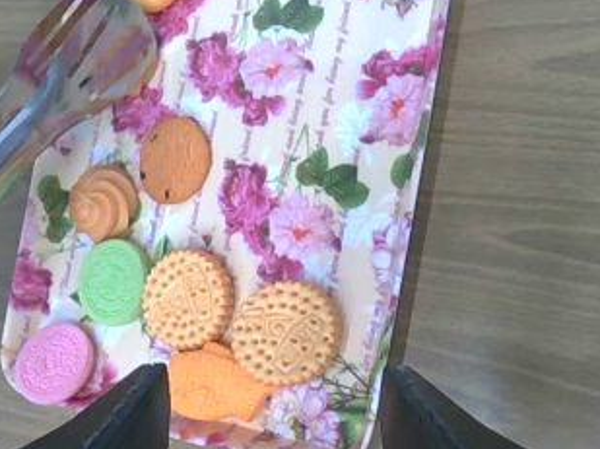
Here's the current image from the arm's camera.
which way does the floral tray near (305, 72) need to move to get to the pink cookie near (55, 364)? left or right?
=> left
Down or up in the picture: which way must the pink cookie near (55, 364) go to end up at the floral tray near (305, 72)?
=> up
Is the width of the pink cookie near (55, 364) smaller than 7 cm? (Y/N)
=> Y
